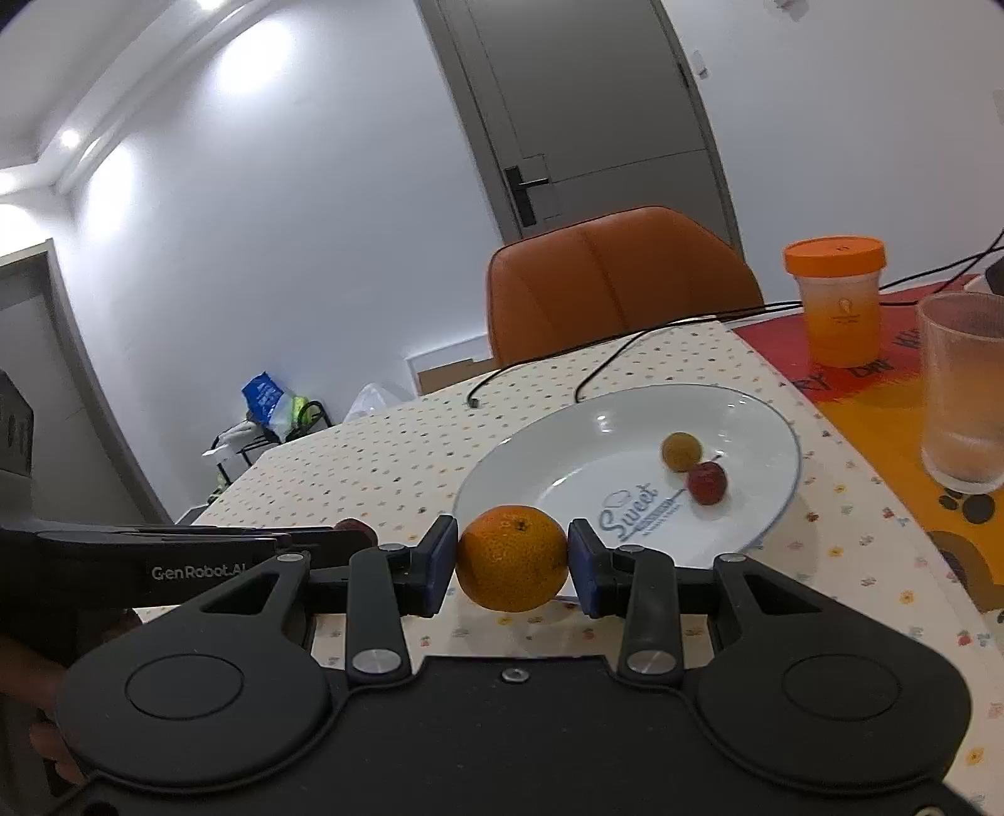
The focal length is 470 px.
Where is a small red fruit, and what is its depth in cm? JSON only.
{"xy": [706, 480], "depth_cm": 25.2}
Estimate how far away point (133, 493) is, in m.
2.07
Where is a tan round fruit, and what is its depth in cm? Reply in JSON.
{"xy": [681, 449], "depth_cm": 28.5}
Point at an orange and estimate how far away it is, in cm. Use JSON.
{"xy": [514, 550], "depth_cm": 12.6}
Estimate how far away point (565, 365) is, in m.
0.57
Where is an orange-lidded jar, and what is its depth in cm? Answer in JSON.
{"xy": [838, 270], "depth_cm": 30.5}
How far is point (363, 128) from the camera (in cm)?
149.8
